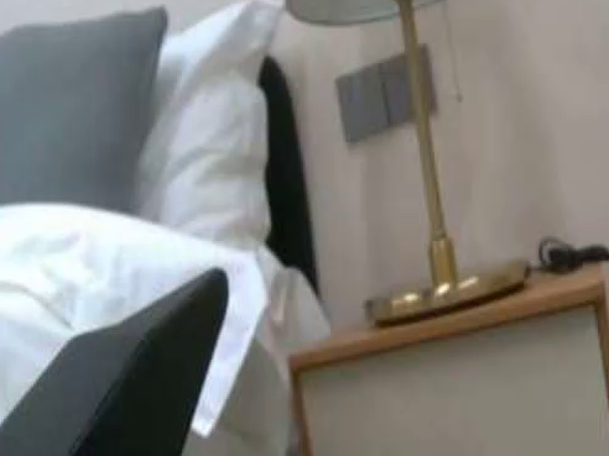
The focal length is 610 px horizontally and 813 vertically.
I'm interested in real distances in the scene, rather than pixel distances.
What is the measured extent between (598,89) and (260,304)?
0.658 meters

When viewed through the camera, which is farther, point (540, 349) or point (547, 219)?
point (547, 219)

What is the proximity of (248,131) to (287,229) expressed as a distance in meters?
0.142

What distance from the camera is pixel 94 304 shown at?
558 mm

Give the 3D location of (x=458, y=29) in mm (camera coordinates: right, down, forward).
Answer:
(259, -251, 1007)

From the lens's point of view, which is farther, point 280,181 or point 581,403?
point 280,181

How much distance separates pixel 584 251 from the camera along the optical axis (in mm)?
840

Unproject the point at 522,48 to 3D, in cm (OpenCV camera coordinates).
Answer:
(35.6, -22.1, 95.9)

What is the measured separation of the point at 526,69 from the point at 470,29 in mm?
108

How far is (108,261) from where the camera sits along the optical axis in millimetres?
577

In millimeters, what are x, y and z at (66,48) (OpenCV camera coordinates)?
(-320, -184, 930)

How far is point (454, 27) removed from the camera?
1.010 metres

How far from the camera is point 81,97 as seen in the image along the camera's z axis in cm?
89.4

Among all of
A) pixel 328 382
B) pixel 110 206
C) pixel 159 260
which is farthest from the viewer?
pixel 110 206

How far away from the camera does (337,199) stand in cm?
110.3

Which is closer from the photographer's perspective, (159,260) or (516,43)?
(159,260)

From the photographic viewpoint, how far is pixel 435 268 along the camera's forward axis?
2.681ft

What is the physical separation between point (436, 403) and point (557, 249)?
0.355m

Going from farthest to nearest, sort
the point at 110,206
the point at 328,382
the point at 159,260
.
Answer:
the point at 110,206 > the point at 328,382 > the point at 159,260

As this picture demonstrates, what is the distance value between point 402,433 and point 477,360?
0.114 metres

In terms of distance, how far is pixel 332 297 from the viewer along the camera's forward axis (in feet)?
3.634

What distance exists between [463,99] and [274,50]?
360mm

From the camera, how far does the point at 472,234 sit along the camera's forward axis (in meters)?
0.996
